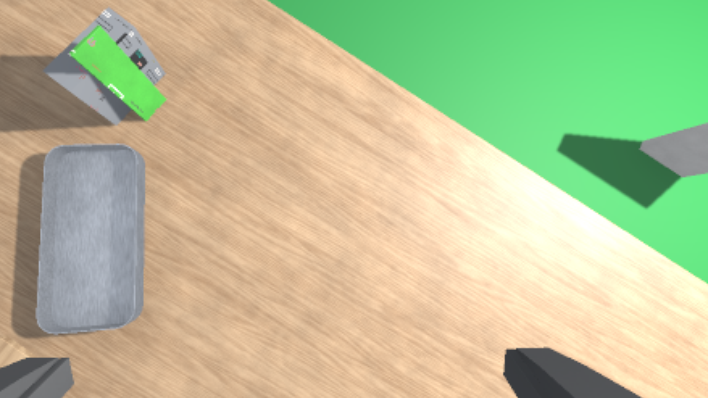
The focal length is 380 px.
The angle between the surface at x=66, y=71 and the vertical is 90 deg.
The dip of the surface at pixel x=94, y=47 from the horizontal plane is 78 deg.
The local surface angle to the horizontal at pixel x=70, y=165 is 1 deg.
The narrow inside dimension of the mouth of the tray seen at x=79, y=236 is 11.0 centimeters.
